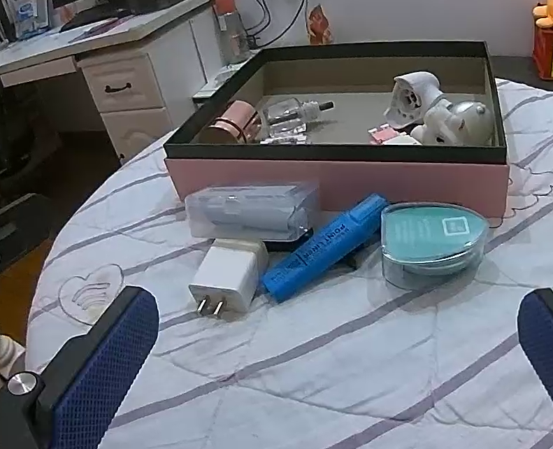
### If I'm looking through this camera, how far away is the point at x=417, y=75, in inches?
~14.7 in

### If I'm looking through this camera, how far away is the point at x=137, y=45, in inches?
~44.8 in

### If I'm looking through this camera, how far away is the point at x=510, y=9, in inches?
~44.4 in

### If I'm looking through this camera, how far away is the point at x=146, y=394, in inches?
~9.6 in

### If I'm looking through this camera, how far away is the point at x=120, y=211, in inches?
~15.8 in

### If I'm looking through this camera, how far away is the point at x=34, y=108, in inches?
~86.0 in

